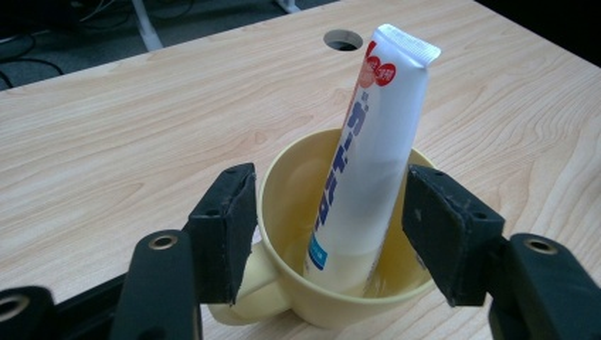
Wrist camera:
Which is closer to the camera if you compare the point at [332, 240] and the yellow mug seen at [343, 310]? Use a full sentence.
Out of the point at [332, 240] and the yellow mug seen at [343, 310], closest to the camera is the yellow mug seen at [343, 310].

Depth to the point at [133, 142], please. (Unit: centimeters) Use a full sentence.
The camera is separated from the point at [133, 142] by 27.1 cm.

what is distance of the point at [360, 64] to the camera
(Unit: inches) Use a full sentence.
The depth of the point at [360, 64] is 14.1 in.

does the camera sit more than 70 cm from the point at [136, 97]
No.

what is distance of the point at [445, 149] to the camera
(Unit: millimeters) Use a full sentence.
The point at [445, 149] lies at roughly 287 mm from the camera.

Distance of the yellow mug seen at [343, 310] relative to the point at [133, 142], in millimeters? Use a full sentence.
The estimated distance from the yellow mug seen at [343, 310] to the point at [133, 142] is 237 mm.

